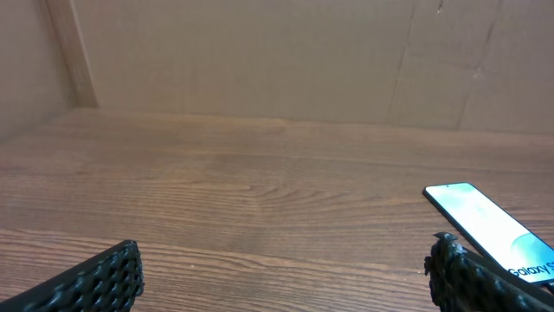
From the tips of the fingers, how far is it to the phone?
The gap from the gripper tips to the phone is around 0.342 m.
